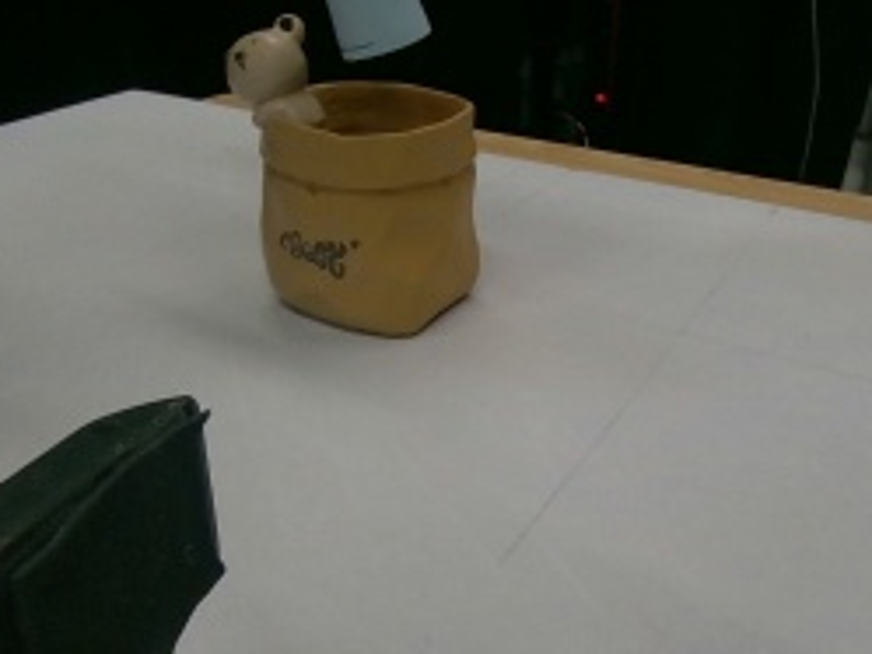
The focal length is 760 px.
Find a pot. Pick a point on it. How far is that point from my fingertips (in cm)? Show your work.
Where the fingertips would meet: at (580, 446), depth ≈ 11.2 cm
Pot: at (369, 211), depth ≈ 25.9 cm
Ahead = object depth - fingertip depth = 25.9 - 11.2 = 14.7 cm
Right of the fingertips ≈ -6.0 cm
Down from the fingertips ≈ -7.1 cm
Straight-line distance = √(ahead² + right² + down²) = √(14.7² + (-6.0)² + (-7.1)²) = 17.4 cm
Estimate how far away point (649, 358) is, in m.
0.277
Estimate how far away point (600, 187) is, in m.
0.422
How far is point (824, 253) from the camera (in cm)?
34.8
